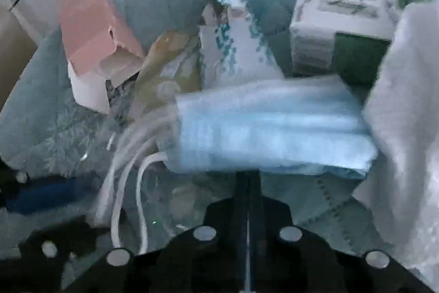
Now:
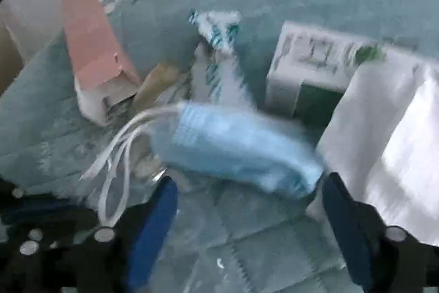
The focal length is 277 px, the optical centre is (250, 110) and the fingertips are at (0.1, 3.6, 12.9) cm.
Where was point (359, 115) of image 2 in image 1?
[412, 71]
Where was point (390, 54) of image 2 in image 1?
out of view
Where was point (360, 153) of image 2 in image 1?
[417, 121]
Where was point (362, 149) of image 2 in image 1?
[419, 116]
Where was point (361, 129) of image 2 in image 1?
[416, 89]
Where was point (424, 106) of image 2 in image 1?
out of view
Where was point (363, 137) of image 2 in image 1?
[420, 99]
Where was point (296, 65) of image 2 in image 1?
[325, 10]
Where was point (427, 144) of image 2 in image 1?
out of view
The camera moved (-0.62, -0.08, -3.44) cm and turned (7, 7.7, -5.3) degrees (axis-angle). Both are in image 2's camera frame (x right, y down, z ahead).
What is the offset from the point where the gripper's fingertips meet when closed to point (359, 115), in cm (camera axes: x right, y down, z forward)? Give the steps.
In image 1: (412, 71)
Lens distortion: too large to triangulate
Estimated depth ≈ 13.9 cm
Right of the camera ≈ 5.8 cm
Down from the camera ≈ 0.2 cm
Offset = (right, down, depth) - fingertips = (5.8, 0.2, 13.9) - (0.1, 3.6, 12.9) = (5.7, -3.4, 1.0) cm
Would closing now pinch that exact spot? no
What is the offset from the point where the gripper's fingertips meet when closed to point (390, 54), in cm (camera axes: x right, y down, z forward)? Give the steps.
In image 1: out of view, so can't triangulate
Estimated depth ≈ 16.5 cm
Right of the camera ≈ 9.3 cm
Down from the camera ≈ -3.7 cm
Offset = (right, down, depth) - fingertips = (9.3, -3.7, 16.5) - (0.1, 3.6, 12.9) = (9.2, -7.3, 3.6) cm
Would closing now pinch that exact spot? no
